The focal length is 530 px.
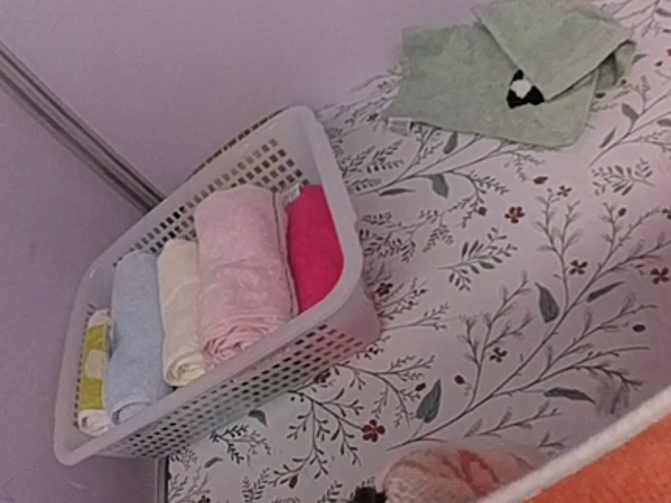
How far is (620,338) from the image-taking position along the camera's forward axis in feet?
1.022

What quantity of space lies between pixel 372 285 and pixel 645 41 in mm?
365

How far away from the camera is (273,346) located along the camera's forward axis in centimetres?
34.0

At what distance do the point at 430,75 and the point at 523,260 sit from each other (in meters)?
0.280

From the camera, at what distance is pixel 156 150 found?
718 mm

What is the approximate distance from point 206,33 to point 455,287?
1.425ft

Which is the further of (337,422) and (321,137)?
(321,137)

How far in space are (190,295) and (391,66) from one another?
403mm

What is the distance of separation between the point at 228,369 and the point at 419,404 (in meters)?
0.139

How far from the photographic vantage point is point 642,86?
0.409 meters

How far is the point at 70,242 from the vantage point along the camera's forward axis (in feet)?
1.994

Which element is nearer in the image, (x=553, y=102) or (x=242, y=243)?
(x=242, y=243)

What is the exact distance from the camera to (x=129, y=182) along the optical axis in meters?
0.729

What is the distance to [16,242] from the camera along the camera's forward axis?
52.9 centimetres

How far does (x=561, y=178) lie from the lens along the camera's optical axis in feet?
1.348

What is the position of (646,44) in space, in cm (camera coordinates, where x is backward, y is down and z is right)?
(-43.2, -20.6, 30.3)

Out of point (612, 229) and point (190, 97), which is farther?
point (190, 97)

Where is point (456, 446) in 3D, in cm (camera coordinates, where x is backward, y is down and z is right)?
(-33.8, 13.3, 8.1)

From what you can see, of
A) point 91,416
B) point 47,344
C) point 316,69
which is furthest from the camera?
point 316,69

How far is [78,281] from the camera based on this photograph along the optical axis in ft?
1.953

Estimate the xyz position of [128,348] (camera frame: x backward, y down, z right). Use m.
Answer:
(-0.444, 0.085, -0.185)

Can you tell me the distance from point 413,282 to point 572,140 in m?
0.186

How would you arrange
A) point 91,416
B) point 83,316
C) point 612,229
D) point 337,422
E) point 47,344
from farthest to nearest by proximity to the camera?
point 83,316, point 47,344, point 91,416, point 337,422, point 612,229
